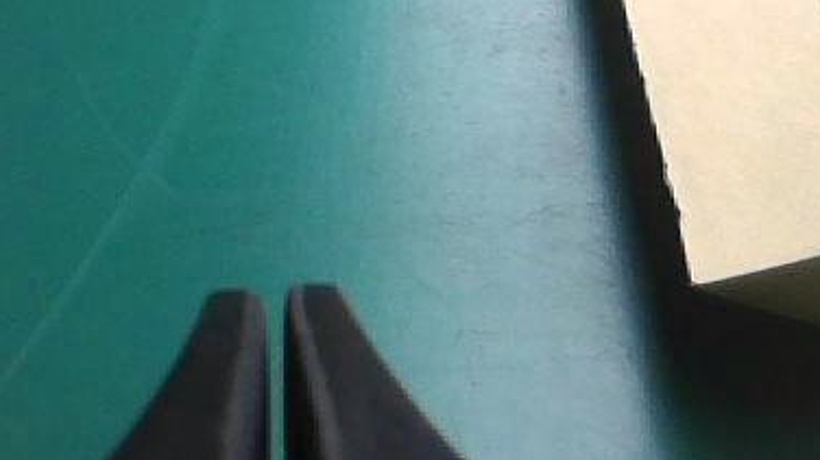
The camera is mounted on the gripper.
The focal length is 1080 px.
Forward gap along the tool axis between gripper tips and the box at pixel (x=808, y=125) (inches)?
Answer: Moving straight along its axis, the tool tip reaches the level of the box at pixel (x=808, y=125) after 9.2in.
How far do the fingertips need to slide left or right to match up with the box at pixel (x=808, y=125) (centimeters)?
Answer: To line the gripper up with the box at pixel (x=808, y=125), it needs to move 18.3cm to the right.
